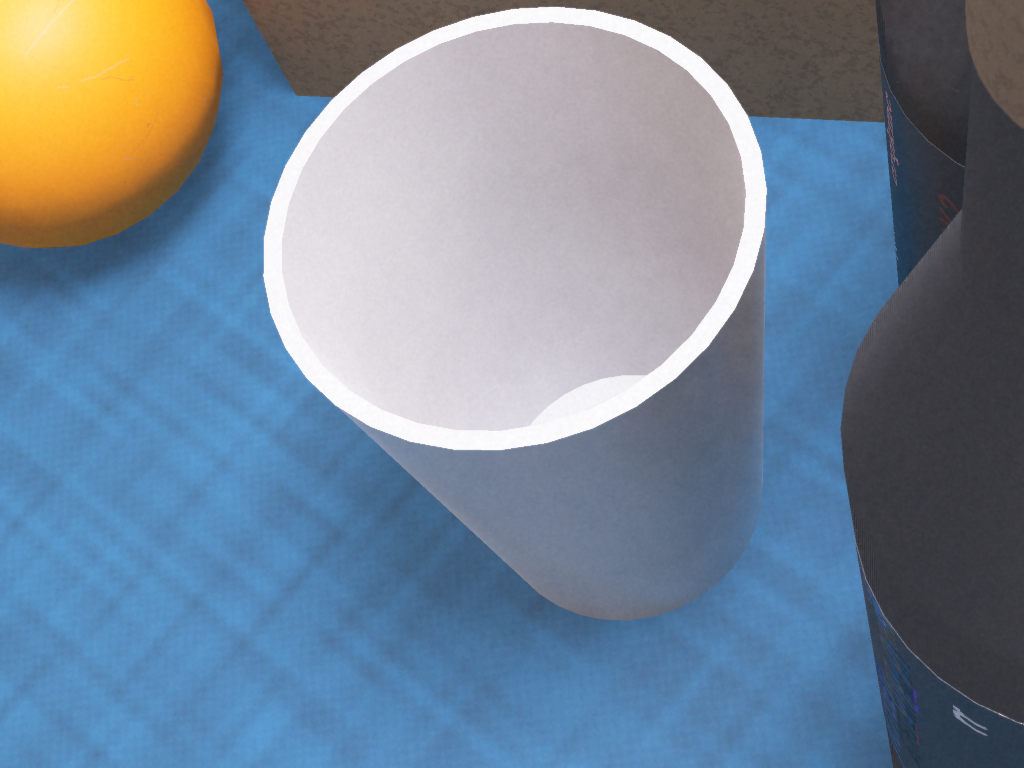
- Please determine how far apart the cup at 543,295 and point 816,498 are. [inches]
- Just about 2.6 in.
- Depth estimate for point 720,166, please. [inches]
- I'd estimate 11.5 in.
- How far off is the cup at 543,295 from whoever took this picture, in inches?
- About 13.9 in.
- Which of point 501,123 and point 816,498 is at the front, depth-wise?
- Point 501,123 is nearer the lens.
